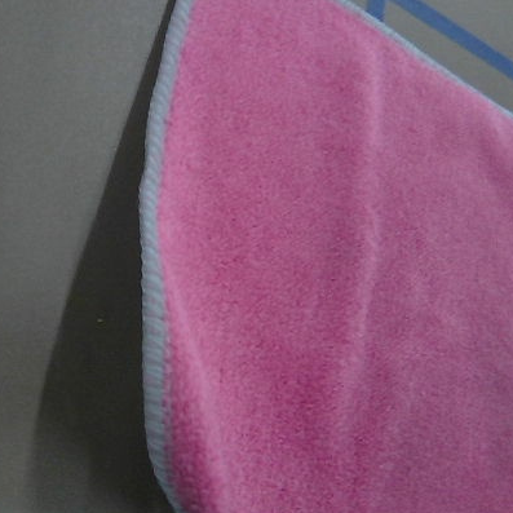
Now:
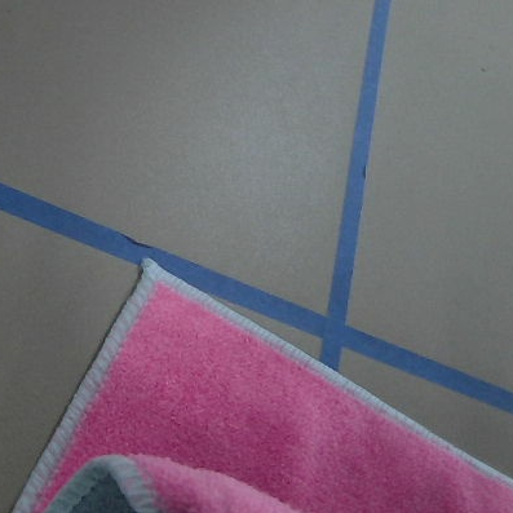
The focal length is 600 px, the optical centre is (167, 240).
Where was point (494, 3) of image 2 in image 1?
out of view
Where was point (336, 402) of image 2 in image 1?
[387, 50]
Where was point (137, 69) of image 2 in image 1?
out of view
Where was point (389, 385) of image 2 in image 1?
[426, 41]
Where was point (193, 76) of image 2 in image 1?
out of view
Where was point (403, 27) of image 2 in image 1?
out of view
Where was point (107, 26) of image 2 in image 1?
out of view
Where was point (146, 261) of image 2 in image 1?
out of view
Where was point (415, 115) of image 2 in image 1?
out of view
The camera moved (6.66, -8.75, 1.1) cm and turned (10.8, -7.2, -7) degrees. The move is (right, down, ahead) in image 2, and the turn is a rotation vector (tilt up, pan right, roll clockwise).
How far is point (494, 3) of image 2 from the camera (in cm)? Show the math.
Same point in image 1: out of view, so can't triangulate
Depth ≈ 37.0 cm
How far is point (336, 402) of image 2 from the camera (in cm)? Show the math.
Same point in image 1: (387, 50)
Lens distortion: small
With the camera's turn undone = (387, 50) rotated by (-10.8, 7.2, 7) degrees = (482, 194)
Parallax in y = 194 − 402 = -208 px
Pixels from centre = 194 − 240 = -46 px
Depth = (focal length × move down − pixels from centre × move ahead) ÷ parallax = (600 × (-8.75) − (-46) × 1.1) ÷ (-208) = (-5250 − (-50.6)) ÷ (-208) = -5199.4 ÷ (-208) = 25.0 cm
